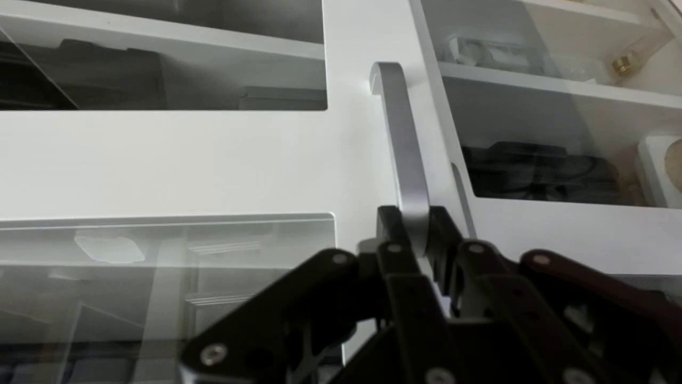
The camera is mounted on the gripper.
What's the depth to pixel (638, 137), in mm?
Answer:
Estimated at 620 mm.
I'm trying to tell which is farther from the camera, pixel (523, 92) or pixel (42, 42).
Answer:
Pixel (523, 92), I'd say.
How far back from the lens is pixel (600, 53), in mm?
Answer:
Its depth is about 744 mm.
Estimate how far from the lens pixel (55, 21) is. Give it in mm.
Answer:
396 mm or so.
